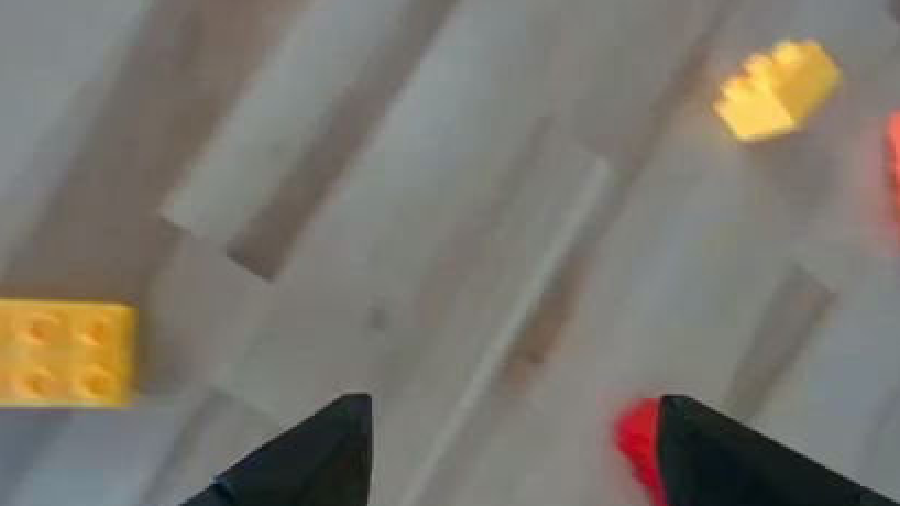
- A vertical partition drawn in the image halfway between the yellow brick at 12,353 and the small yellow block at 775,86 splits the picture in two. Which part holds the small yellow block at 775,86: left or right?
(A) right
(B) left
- (A) right
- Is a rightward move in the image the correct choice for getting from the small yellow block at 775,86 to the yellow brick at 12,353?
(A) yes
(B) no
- (B) no
